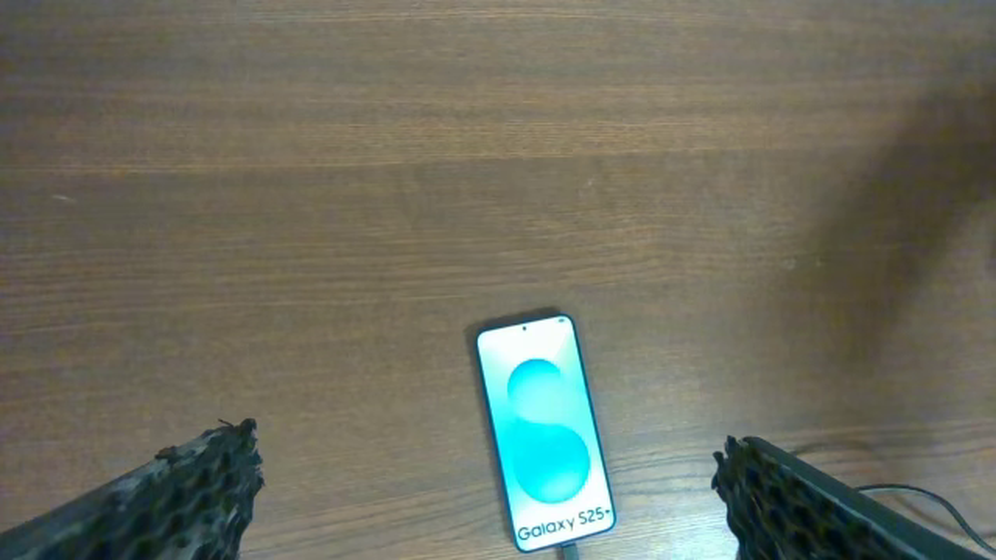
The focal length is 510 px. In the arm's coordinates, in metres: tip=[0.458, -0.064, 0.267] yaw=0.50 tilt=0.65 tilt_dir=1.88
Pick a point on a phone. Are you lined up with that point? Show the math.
Phone: at (554, 475)
Going straight down, the gripper lands at: (442, 396)
Gap right in the image ~ 0.081 m
Gap up in the image ~ -0.054 m
Image right, in the arm's axes = (cos(yaw), sin(yaw)) = (cos(0.50), sin(0.50)) = (0.878, 0.479)
Image up, in the arm's axes = (-sin(yaw), cos(yaw)) = (-0.479, 0.878)
Move = gap right * image right + gap up * image up = 0.081 * (0.878, 0.479) + (-0.054) * (-0.479, 0.878) = (0.097, -0.009) m
Target = tip + move = (0.458, -0.064) + (0.097, -0.009) = (0.555, -0.073) m
Distance to move = sqrt(0.097**2 + (-0.009)**2) = 0.097 m
Lined up (within 0.02 m)? 0.097 >= 0.02, so no
